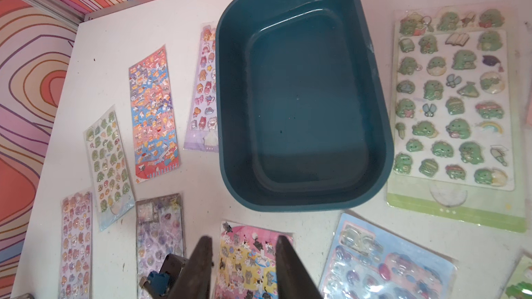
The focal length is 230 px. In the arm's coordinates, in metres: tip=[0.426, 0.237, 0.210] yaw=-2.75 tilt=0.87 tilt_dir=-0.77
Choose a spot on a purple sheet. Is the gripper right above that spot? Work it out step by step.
Purple sheet: pixel (202, 90)
Going straight down, the gripper lands at: (317, 217)
Offset right in the picture ≈ -0.166 m
Offset up in the picture ≈ 0.177 m
Picture right, in the arm's axes = (cos(yaw), sin(yaw)) = (cos(-2.75), sin(-2.75)) = (-0.924, -0.382)
Picture up, in the arm's axes = (-sin(yaw), cos(yaw)) = (0.382, -0.924)
Move = offset right × picture right + offset up × picture up = -0.166 × (-0.924, -0.382) + 0.177 × (0.382, -0.924) = (0.221, -0.100) m
Goal = tip + move = (0.426, 0.237) + (0.221, -0.100) = (0.647, 0.137) m
Distance to move = √(0.221² + (-0.100)²) = 0.243 m
Lined up (within 0.02 m)? 0.243 ≥ 0.02, so no
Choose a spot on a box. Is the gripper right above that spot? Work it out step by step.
Box: pixel (301, 111)
Going straight down, the gripper lands at: (317, 217)
Offset right in the picture ≈ -0.009 m
Offset up in the picture ≈ 0.118 m
Picture right, in the arm's axes = (cos(yaw), sin(yaw)) = (cos(-2.75), sin(-2.75)) = (-0.924, -0.382)
Picture up, in the arm's axes = (-sin(yaw), cos(yaw)) = (0.382, -0.924)
Move = offset right × picture right + offset up × picture up = -0.009 × (-0.924, -0.382) + 0.118 × (0.382, -0.924) = (0.053, -0.106) m
Goal = tip + move = (0.426, 0.237) + (0.053, -0.106) = (0.479, 0.131) m
Distance to move = √(0.053² + (-0.106)²) = 0.119 m
Lined up (within 0.02 m)? 0.119 ≥ 0.02, so no
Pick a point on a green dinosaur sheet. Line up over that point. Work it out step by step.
Green dinosaur sheet: pixel (452, 111)
Going straight down, the gripper lands at: (317, 217)
Offset right in the picture ≈ 0.140 m
Offset up in the picture ≈ 0.097 m
Picture right, in the arm's axes = (cos(yaw), sin(yaw)) = (cos(-2.75), sin(-2.75)) = (-0.924, -0.382)
Picture up, in the arm's axes = (-sin(yaw), cos(yaw)) = (0.382, -0.924)
Move = offset right × picture right + offset up × picture up = 0.140 × (-0.924, -0.382) + 0.097 × (0.382, -0.924) = (-0.092, -0.143) m
Goal = tip + move = (0.426, 0.237) + (-0.092, -0.143) = (0.334, 0.094) m
Distance to move = √((-0.092)² + (-0.143)²) = 0.170 m
Already lined up (within 0.02 m)? 0.170 ≥ 0.02, so no
